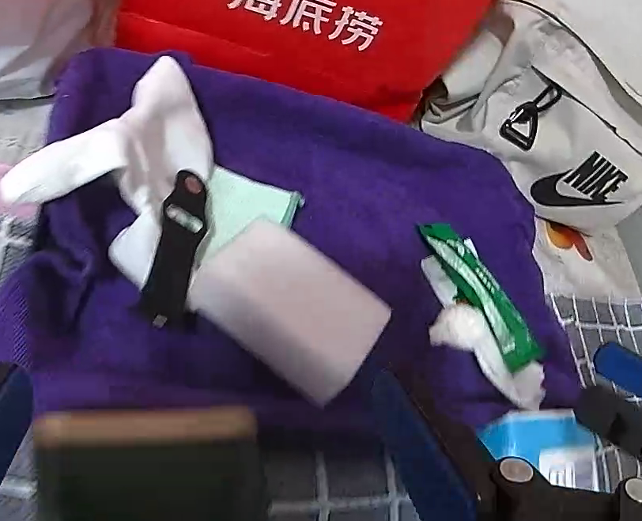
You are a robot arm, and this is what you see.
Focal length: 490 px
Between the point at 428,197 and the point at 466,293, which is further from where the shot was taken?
the point at 428,197
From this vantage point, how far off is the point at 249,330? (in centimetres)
about 20.4 centimeters
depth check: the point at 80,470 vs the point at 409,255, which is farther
the point at 409,255
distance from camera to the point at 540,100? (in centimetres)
about 36.1 centimeters
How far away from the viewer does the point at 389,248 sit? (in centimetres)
about 32.4 centimeters
